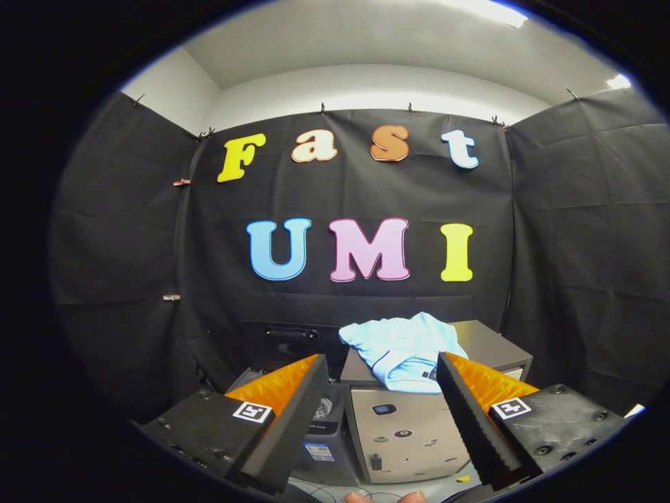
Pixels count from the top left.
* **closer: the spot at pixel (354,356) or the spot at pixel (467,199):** the spot at pixel (354,356)
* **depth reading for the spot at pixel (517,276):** 84.5 cm
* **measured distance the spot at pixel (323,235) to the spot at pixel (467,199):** 72.0 cm
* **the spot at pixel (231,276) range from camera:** 109.4 cm
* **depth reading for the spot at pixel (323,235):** 104.1 cm
